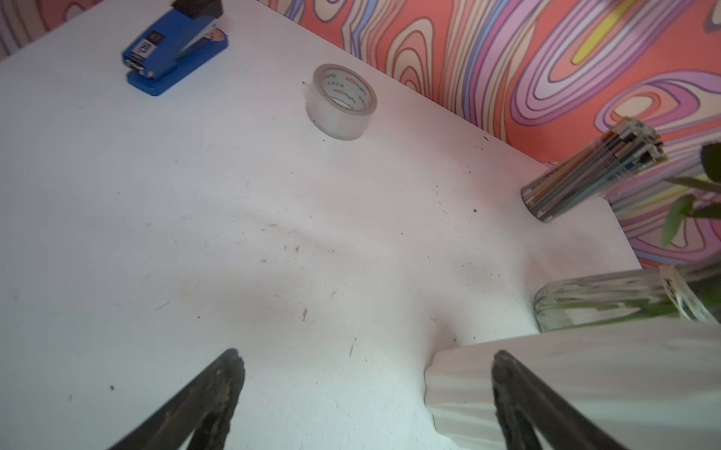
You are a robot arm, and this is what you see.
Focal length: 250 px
<question>From the camera, how far is the spot at pixel x=149, y=317 (m)?</question>
<answer>0.192</answer>
<question>How far back from the spot at pixel x=503, y=430 is the blue stapler near x=175, y=47 along the optical axis (m)?</question>
<answer>0.196</answer>
<question>The spot at pixel x=454, y=62: more than 0.8 m from the lens or not? Reply YES or NO.</question>
<answer>NO</answer>
<question>What distance is the spot at pixel x=442, y=148 from the camera at (m)?</question>
<answer>0.474</answer>
<question>what depth is the spot at pixel x=115, y=143 at
(Unit: m)</question>
<answer>0.239</answer>
<question>Say the depth of the spot at pixel x=463, y=149. (Unit: m)</question>
<answer>0.505</answer>
